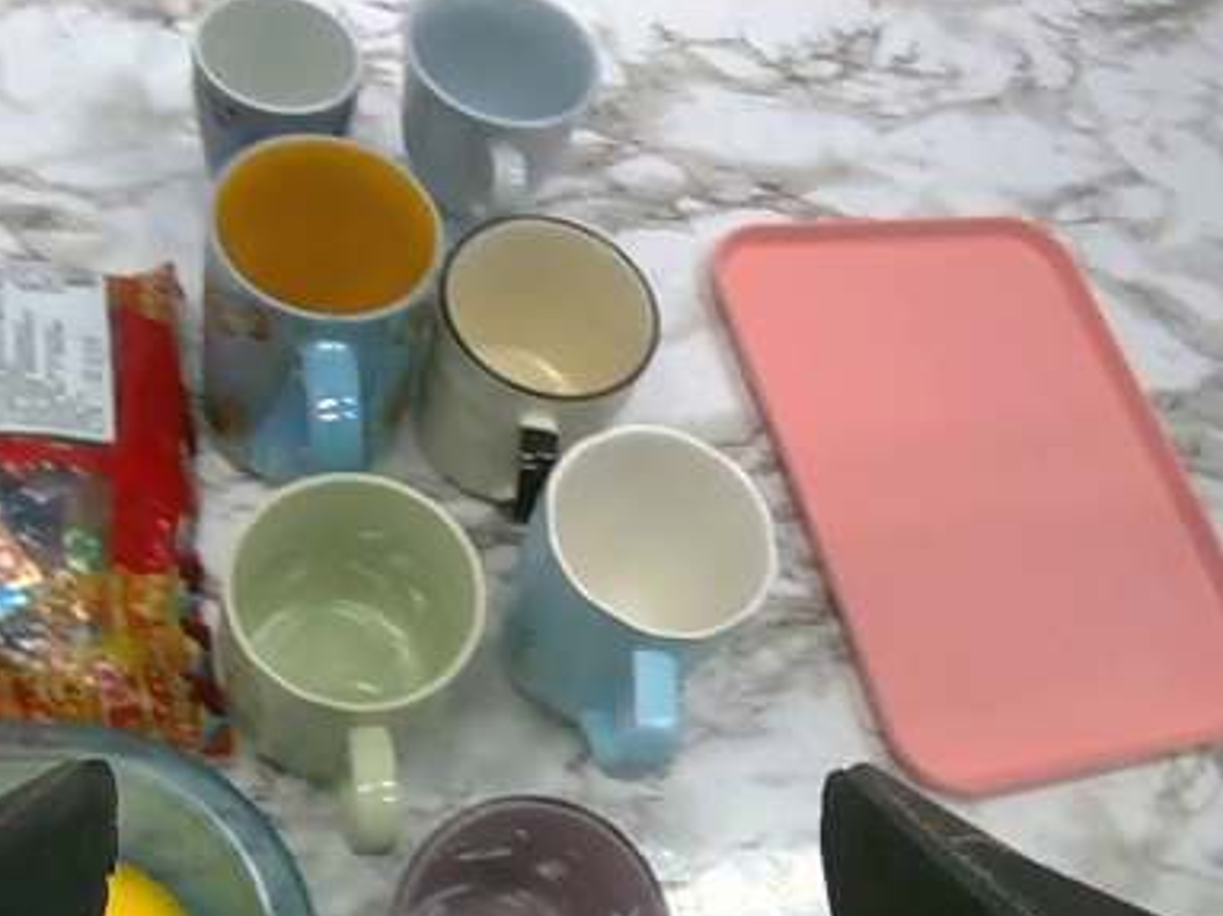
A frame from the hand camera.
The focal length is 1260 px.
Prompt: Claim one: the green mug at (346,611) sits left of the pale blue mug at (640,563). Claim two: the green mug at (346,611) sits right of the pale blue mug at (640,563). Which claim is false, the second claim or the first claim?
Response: the second claim

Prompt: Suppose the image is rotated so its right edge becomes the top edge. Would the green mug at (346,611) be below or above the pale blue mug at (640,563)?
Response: below

